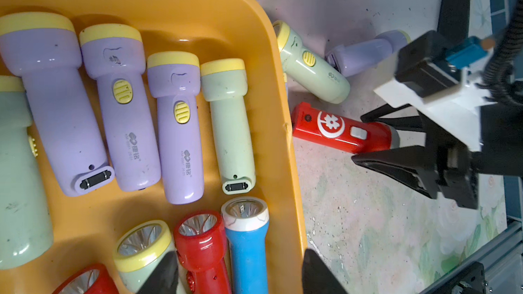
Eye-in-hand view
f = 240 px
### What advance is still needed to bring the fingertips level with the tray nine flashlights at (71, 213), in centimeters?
8.1 centimeters

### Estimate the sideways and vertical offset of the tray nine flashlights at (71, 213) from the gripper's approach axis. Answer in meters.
left: 0.141 meters, then down: 0.067 meters

